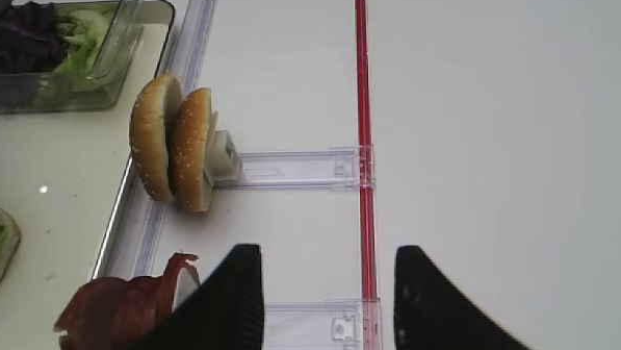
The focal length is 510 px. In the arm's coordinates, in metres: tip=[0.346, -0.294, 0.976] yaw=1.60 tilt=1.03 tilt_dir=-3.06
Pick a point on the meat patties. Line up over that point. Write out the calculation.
Meat patties: pixel (124, 317)
Spot straight below the gripper: below the image
Error right in the image: about -0.119 m
Error up in the image: about 0.035 m
Image right, in the arm's axes = (cos(yaw), sin(yaw)) = (cos(1.60), sin(1.60)) = (-0.029, 1.000)
Image up, in the arm's axes = (-sin(yaw), cos(yaw)) = (-1.000, -0.029)
Move = error right * image right + error up * image up = -0.119 * (-0.029, 1.000) + 0.035 * (-1.000, -0.029) = (-0.032, -0.120) m
Goal = tip + move = (0.346, -0.294) + (-0.032, -0.120) = (0.314, -0.414) m
Length of the move = sqrt((-0.032)^2 + (-0.120)^2) = 0.124 m
Lined up before moving (within 0.02 m)? 0.124 >= 0.02, so no
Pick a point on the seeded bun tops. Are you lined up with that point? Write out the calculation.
Seeded bun tops: pixel (173, 158)
Spot straight below the gripper: below the image
Error right in the image: about -0.117 m
Error up in the image: about 0.143 m
Image right, in the arm's axes = (cos(yaw), sin(yaw)) = (cos(1.60), sin(1.60)) = (-0.029, 1.000)
Image up, in the arm's axes = (-sin(yaw), cos(yaw)) = (-1.000, -0.029)
Move = error right * image right + error up * image up = -0.117 * (-0.029, 1.000) + 0.143 * (-1.000, -0.029) = (-0.140, -0.121) m
Goal = tip + move = (0.346, -0.294) + (-0.140, -0.121) = (0.206, -0.415) m
Length of the move = sqrt((-0.140)^2 + (-0.121)^2) = 0.185 m
Lined up (within 0.02 m)? 0.185 >= 0.02, so no
